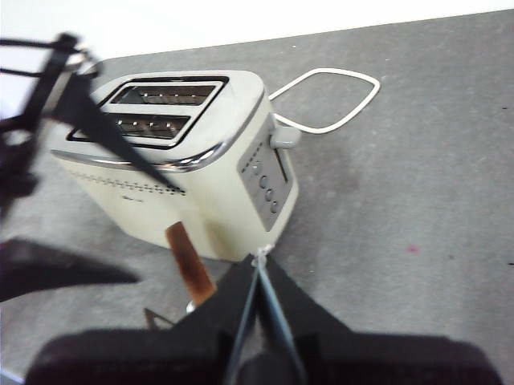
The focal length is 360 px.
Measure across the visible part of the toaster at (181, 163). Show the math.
Physical size ≈ 26.4 cm
Endpoints: (57, 160), (292, 167)
Apparent size = √((292 − 57)² + (167 − 160)²) = 235 px
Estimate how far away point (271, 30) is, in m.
0.835
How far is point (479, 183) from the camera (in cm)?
42.3
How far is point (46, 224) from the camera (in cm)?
61.0
